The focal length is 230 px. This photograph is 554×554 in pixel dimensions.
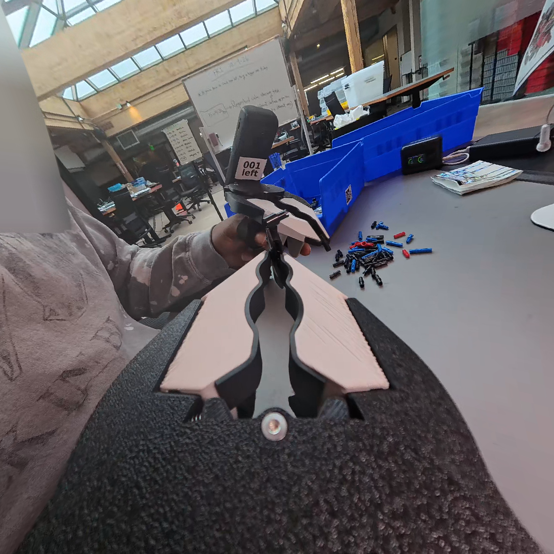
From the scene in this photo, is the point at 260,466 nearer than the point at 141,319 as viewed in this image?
Yes

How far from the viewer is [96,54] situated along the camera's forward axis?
4012 millimetres

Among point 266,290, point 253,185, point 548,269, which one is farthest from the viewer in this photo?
point 266,290

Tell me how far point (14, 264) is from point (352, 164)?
51.4 centimetres

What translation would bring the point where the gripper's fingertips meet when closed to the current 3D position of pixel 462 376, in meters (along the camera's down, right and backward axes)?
(0.084, 0.130, -0.010)

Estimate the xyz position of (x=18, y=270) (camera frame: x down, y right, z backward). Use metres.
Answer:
(-0.006, -0.230, -0.206)

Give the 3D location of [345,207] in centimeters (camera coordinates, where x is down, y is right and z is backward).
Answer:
(-13.5, 13.4, -45.5)

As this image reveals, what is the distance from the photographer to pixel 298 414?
0.181 metres

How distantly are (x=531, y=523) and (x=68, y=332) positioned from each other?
343 millimetres

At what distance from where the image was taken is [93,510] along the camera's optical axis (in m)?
0.040

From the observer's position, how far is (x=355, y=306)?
0.092 meters

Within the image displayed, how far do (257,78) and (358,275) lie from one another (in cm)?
248.7

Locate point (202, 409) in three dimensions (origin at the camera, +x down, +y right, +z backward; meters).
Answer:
(0.034, -0.019, -0.060)

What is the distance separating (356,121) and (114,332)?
105.44 inches

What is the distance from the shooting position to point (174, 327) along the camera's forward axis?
0.083 metres

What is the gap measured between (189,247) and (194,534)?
0.362 meters

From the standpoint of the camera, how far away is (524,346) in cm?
16.3

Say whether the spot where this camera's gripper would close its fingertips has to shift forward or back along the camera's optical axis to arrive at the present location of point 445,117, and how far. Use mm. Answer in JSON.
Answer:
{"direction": "forward", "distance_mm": 373}

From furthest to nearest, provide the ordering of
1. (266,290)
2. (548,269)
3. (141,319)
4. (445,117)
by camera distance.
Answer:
1. (445,117)
2. (141,319)
3. (266,290)
4. (548,269)

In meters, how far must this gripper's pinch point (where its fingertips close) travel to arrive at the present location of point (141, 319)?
0.385

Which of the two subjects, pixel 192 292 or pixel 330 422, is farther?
pixel 192 292

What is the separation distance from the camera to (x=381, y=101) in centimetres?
296.1

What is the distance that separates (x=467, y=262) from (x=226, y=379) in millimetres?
286

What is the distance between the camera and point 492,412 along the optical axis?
5.53 inches

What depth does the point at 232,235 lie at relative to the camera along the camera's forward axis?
312mm

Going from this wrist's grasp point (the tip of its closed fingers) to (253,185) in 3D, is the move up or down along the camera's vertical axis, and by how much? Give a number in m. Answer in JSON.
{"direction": "up", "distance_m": 0.105}

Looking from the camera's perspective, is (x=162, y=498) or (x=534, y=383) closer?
(x=162, y=498)
